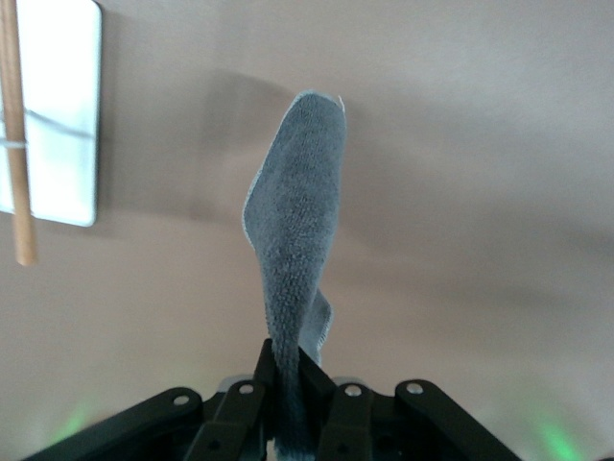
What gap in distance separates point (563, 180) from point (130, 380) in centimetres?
67.5

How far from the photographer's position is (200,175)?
0.430 meters

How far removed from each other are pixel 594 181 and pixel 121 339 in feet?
2.226

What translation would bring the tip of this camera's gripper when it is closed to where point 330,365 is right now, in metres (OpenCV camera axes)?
(0.043, 0.144, 0.423)

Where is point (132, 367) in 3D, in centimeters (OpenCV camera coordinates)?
(-26.5, 19.8, 55.2)

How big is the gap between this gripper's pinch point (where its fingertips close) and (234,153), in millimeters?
310

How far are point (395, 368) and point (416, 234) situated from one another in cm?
24.3

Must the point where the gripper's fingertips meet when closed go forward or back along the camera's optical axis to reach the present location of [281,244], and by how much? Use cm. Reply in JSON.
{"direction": "back", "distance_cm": 2.2}

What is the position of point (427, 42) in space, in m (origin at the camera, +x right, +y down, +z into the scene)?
(0.124, -0.202, 0.389)

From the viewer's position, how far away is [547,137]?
17.68 inches

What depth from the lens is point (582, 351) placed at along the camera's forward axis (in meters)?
0.625

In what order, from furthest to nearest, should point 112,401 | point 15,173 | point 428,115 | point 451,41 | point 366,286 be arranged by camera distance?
point 112,401 > point 366,286 > point 428,115 > point 451,41 > point 15,173

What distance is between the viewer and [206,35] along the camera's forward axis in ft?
1.203

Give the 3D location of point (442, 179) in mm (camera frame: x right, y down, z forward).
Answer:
(165, -69, 462)

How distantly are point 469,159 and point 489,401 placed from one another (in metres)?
0.463

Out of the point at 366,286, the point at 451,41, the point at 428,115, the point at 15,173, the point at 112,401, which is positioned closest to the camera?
the point at 15,173

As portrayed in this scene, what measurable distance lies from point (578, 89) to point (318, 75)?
0.995 ft

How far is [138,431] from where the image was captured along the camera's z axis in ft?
0.316

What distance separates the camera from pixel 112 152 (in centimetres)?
40.9

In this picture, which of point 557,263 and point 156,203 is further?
point 557,263

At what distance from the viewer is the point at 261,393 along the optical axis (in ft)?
0.384

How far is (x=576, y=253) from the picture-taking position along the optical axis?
53.1 cm

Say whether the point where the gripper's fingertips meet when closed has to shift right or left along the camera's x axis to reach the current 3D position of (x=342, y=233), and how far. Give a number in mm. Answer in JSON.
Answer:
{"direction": "right", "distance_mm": 52}

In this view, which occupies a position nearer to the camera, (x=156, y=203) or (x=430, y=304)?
(x=156, y=203)

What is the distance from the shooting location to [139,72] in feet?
1.232

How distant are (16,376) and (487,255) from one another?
2.300 feet

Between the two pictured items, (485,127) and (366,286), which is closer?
(485,127)
